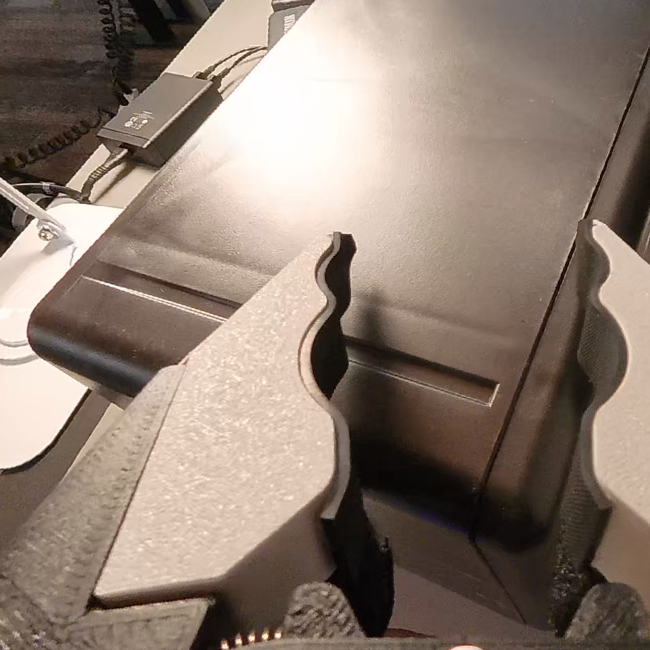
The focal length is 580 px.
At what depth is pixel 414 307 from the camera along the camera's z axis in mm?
147

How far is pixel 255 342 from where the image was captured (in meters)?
0.101

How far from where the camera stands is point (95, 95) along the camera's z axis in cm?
251.6

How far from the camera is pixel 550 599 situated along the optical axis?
16.8 centimetres

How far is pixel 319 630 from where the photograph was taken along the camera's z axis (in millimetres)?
61

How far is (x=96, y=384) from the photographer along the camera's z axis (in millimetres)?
195

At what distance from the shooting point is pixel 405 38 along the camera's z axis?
0.213 meters

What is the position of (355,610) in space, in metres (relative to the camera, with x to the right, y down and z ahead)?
(0.019, 0.136, 0.290)

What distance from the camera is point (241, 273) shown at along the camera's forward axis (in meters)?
0.175

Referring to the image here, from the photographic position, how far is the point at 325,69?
21.7cm
